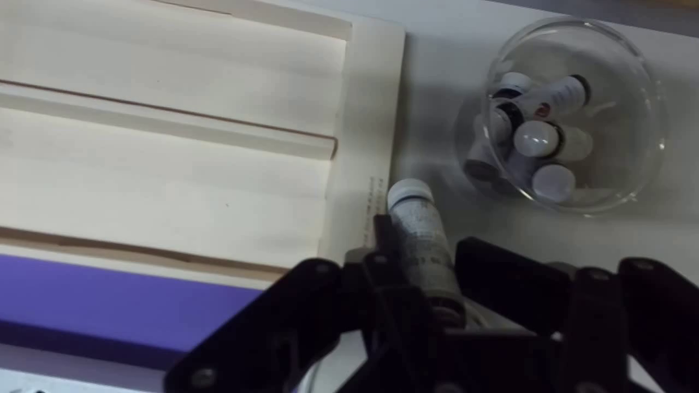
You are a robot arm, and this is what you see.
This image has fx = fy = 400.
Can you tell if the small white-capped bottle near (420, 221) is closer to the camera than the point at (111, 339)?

yes

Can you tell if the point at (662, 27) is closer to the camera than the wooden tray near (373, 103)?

no

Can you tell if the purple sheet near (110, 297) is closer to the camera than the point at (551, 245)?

yes

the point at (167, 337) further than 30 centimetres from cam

no

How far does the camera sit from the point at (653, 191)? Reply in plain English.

The camera sees the point at (653, 191) at a depth of 0.317 metres.

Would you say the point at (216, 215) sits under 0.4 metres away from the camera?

yes

